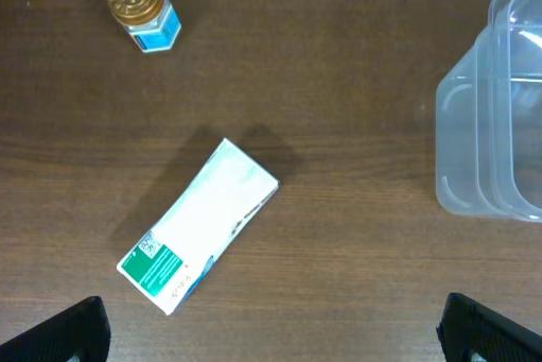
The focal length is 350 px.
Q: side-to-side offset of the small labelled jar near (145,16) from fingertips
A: left: 9.5 centimetres
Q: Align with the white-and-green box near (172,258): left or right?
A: left
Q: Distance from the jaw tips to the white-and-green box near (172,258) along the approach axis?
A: 11.9 centimetres
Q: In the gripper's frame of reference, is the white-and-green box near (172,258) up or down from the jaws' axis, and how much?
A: down: 7.1 centimetres
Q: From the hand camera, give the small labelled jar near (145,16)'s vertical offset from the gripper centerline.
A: up: 7.7 centimetres
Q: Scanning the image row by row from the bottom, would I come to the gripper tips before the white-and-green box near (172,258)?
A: yes
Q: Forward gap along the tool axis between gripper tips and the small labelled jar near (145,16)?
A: 20.8 centimetres
